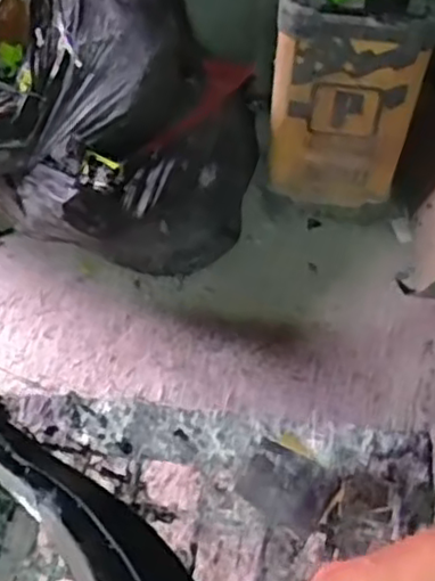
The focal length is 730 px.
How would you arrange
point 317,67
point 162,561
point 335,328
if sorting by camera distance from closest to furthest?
point 162,561
point 317,67
point 335,328

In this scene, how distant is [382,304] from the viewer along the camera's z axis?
5.539 ft

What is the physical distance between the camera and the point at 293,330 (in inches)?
64.89

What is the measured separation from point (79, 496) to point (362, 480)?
0.765 ft

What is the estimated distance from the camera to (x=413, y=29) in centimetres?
129.8

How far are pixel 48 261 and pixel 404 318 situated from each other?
33.49 inches

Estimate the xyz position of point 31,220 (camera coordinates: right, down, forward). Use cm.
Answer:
(-35.7, -13.6, 142.5)

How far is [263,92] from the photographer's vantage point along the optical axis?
77.01 inches

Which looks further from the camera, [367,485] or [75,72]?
[75,72]

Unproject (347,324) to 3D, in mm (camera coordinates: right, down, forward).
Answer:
(296, 76, 1659)

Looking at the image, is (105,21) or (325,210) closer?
(105,21)

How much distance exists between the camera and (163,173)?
1482mm

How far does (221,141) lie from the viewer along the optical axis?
161.0cm

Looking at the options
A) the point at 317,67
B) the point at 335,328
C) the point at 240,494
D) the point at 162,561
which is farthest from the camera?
the point at 335,328

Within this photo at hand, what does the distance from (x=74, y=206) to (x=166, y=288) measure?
0.407 m

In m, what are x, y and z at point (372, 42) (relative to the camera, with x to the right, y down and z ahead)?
(0.291, -0.465, 1.340)

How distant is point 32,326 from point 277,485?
1.166m

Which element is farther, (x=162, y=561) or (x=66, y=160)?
(x=66, y=160)

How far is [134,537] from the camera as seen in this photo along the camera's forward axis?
53.3 centimetres

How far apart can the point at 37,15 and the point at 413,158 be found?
0.891 metres

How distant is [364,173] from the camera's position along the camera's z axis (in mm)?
1643

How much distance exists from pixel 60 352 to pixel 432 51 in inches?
38.90

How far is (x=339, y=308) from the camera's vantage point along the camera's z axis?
5.481ft
